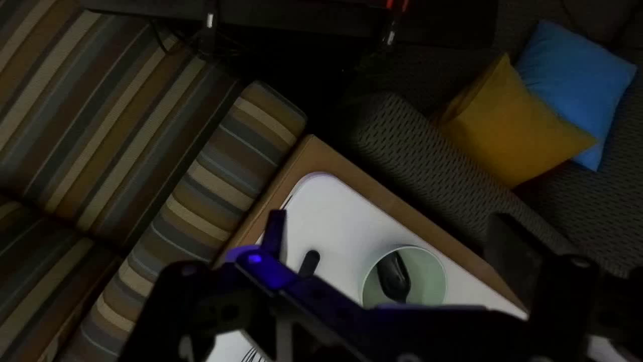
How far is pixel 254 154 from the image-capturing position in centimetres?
63.3

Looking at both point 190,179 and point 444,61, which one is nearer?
point 190,179

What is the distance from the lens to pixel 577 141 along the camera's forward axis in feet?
2.633

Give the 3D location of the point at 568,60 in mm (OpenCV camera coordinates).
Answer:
(548, -272, 820)

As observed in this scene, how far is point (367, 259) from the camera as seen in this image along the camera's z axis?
0.648 m

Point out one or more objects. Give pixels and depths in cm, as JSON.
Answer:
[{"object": "table", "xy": [326, 215], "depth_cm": 62.0}]

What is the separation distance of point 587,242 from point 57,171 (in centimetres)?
110.9

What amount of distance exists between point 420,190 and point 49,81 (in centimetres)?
74.9

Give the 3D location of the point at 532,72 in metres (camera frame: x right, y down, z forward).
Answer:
(0.472, -0.249, 0.828)

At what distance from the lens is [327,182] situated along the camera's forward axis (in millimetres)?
615

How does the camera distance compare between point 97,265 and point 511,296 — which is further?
point 511,296

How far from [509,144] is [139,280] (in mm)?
774

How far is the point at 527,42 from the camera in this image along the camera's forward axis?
0.899 meters

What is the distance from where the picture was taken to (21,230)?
659 mm

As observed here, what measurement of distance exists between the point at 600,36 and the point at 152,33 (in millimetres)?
1069

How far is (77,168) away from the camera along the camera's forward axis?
0.742m

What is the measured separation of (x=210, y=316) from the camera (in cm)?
10.9
